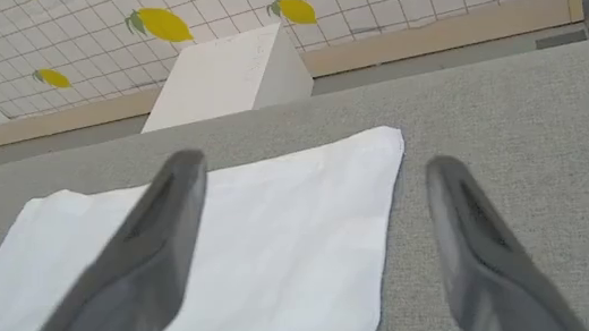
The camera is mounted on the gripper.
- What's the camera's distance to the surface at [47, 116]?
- From the viewpoint of this photo, the surface at [47, 116] is 1343 mm away.
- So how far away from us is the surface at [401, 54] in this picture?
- The surface at [401, 54] is at a depth of 981 mm.
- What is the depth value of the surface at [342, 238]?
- In this image, the depth of the surface at [342, 238] is roughly 321 mm.
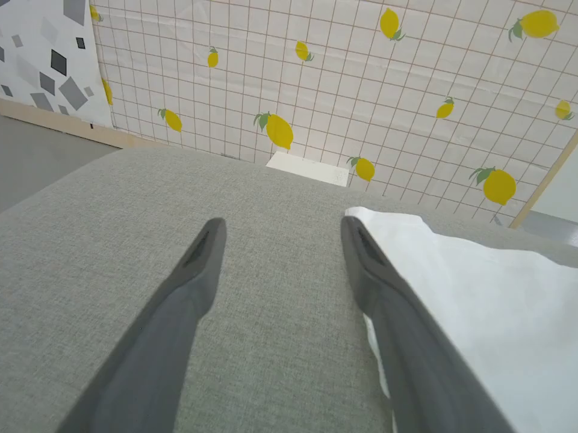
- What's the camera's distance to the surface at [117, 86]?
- From the viewpoint of this photo, the surface at [117, 86] is 883 mm away.
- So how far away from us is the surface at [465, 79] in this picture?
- The surface at [465, 79] is at a depth of 666 mm.
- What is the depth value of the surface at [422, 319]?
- In this image, the depth of the surface at [422, 319] is roughly 76 mm.
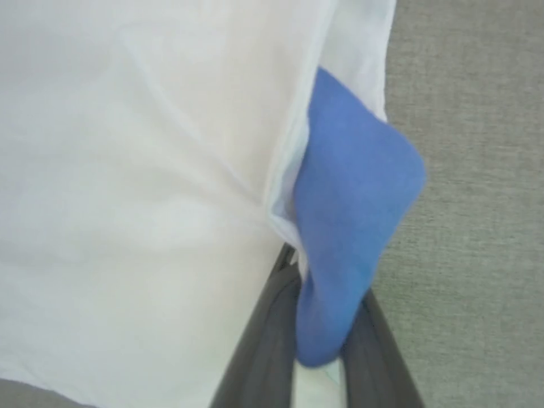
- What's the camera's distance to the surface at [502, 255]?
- From the viewpoint of this photo, the surface at [502, 255] is 102 mm away.
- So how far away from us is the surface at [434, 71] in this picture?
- The surface at [434, 71] is at a depth of 103 mm.
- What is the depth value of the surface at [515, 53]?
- In this image, the depth of the surface at [515, 53] is roughly 96 mm.
